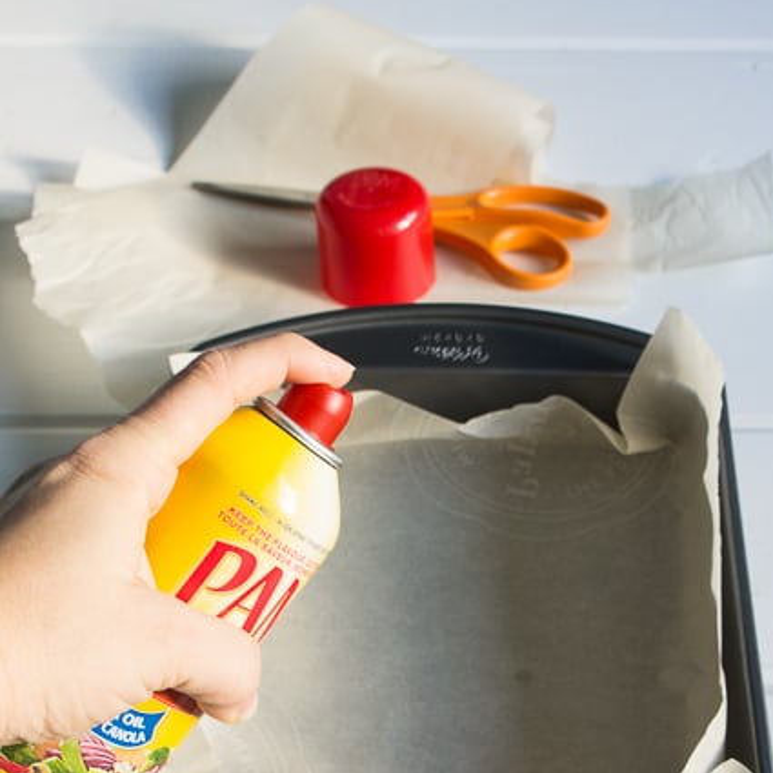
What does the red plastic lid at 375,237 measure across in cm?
around 5.2 cm
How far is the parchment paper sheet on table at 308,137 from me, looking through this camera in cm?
around 110.2 cm
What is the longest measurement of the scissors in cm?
around 19.8 cm
